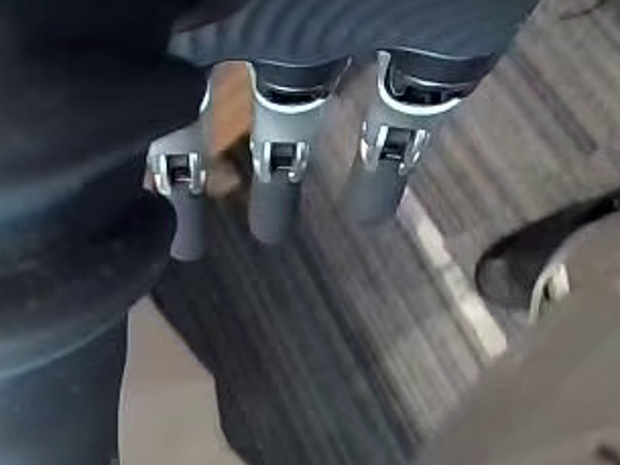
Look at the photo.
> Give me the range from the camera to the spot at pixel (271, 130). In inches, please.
It's 6.3 in away.
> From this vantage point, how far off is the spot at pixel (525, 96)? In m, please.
About 0.554 m.
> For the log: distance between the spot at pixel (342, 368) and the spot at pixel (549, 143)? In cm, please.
The distance is about 26.5 cm.
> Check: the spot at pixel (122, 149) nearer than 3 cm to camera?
no
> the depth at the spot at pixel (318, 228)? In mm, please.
The depth is 624 mm.
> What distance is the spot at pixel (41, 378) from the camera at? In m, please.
0.061 m.
